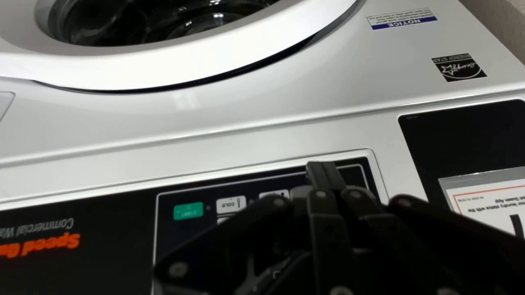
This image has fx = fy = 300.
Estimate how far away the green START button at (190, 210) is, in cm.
24.0
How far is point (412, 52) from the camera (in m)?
0.31
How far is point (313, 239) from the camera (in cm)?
9.2
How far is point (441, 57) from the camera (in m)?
0.30
